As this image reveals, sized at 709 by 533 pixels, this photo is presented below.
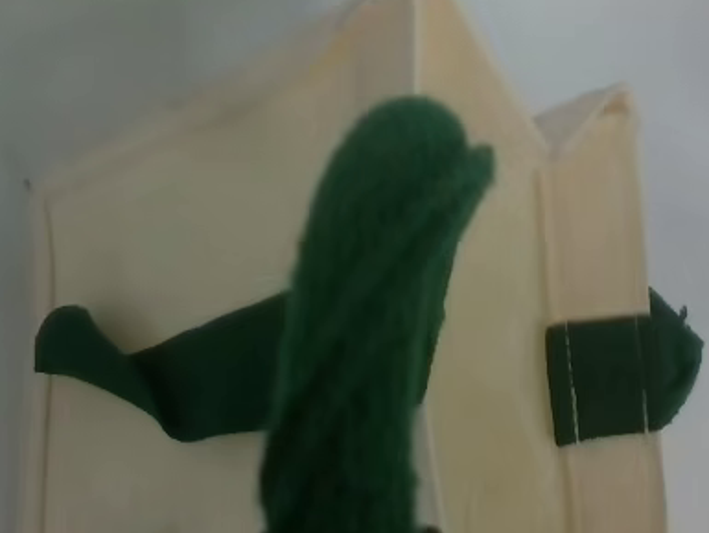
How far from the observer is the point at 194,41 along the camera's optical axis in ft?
1.63

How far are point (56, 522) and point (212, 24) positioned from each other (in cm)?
22.4

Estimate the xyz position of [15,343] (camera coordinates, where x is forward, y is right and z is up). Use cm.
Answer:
(45.0, -13.8, -3.1)

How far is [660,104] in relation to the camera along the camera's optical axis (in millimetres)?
534

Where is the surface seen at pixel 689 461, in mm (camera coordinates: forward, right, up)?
(497, 148, -86)

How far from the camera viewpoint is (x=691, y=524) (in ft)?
1.61

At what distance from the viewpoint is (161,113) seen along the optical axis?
0.47m

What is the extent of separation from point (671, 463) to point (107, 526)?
0.25 m

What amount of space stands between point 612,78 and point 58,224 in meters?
0.26

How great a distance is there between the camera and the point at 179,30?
49.6 centimetres

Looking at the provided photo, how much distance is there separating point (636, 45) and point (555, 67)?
1.68 inches

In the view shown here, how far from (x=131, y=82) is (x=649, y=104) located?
238 mm

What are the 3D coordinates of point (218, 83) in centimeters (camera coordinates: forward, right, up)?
(48.0, -5.8, 7.7)

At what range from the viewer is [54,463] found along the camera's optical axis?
43.1cm

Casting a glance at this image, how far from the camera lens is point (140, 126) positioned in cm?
47.2

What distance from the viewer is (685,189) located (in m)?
0.53

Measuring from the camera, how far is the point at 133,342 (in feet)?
1.38

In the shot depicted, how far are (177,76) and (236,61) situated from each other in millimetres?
27
